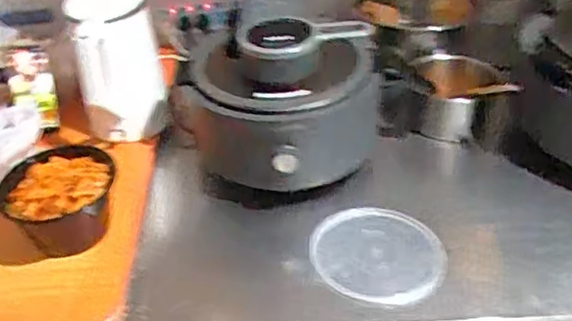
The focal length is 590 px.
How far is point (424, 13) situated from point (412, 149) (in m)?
0.452

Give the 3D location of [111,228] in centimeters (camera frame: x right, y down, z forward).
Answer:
(-25.6, 10.0, 85.1)

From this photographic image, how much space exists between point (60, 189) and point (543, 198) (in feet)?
2.425

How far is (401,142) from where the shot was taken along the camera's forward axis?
3.547 ft

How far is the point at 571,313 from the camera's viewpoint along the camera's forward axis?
2.479 feet

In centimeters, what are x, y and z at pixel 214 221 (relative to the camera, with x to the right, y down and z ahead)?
(-12.5, 10.6, 102.2)

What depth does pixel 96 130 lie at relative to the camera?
1034mm

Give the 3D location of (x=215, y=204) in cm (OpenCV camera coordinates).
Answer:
(-12.2, 7.6, 101.9)

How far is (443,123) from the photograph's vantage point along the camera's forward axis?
3.414 ft

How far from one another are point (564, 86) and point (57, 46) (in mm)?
938

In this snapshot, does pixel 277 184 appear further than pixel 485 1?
No

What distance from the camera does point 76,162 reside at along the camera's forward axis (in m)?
0.871

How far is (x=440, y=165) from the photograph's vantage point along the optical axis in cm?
106.1

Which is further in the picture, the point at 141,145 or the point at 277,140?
the point at 141,145

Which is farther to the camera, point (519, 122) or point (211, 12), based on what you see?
point (211, 12)

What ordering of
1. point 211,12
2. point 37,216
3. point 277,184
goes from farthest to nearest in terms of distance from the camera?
1. point 211,12
2. point 277,184
3. point 37,216

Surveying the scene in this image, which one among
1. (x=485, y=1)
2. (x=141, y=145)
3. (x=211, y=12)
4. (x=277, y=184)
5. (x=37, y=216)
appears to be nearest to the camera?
(x=37, y=216)

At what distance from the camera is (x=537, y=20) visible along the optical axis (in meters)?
1.033

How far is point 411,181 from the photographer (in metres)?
1.088

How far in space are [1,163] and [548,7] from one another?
0.964 metres

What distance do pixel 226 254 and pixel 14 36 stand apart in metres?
0.658

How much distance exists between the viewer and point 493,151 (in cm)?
101.6

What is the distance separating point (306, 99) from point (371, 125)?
0.122m
